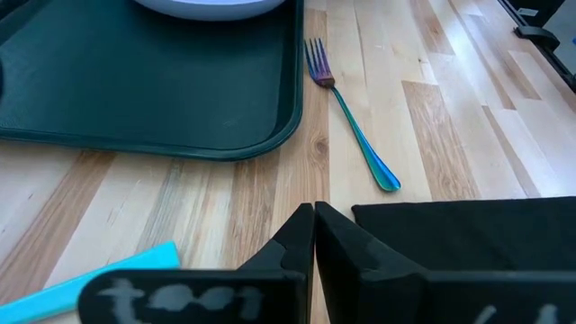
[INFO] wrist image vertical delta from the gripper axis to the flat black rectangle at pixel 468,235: 70 mm down
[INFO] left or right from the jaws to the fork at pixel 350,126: right
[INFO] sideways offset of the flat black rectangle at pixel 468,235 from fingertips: 126 mm right
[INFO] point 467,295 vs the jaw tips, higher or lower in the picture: lower
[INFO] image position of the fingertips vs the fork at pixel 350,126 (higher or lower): lower
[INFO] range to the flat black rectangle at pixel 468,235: 221 mm
